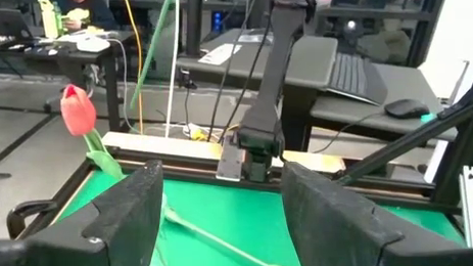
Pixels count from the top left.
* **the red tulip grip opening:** 2.7 cm
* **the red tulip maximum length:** 4.6 cm
